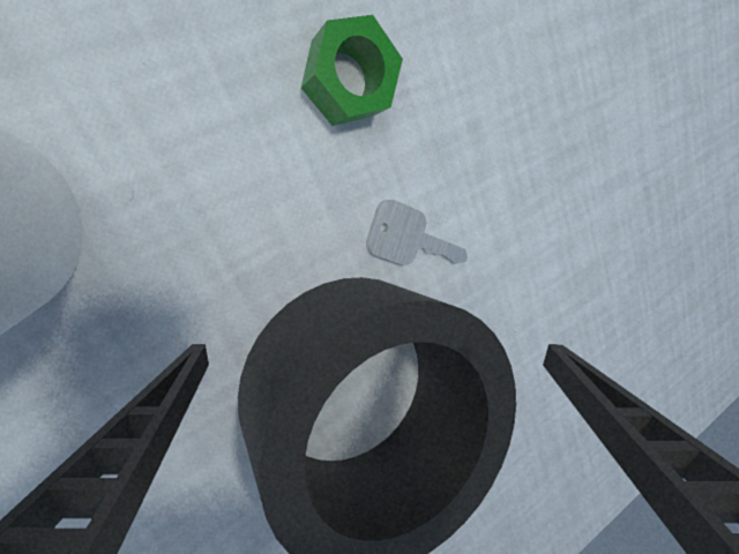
**What depth would a depth sensor at the camera report for the key @ (405,236)?**
17.5 cm

**Along the viewing direction, how far away is the nut @ (372,64)?**
14.8 cm

**Which lies at the greater depth: pixel (573,130) or pixel (97,212)?**
pixel (573,130)

**I want to know how far the nut @ (372,64) is from the key @ (405,236).**
7.2 cm

**How much distance separates the camera from pixel (567,455)?**
26.6 cm

**Pixel (161,184) or pixel (628,121), farther from camera?**
pixel (628,121)

**So how far away from us is pixel (519,457) in this picture?**
24.3 cm

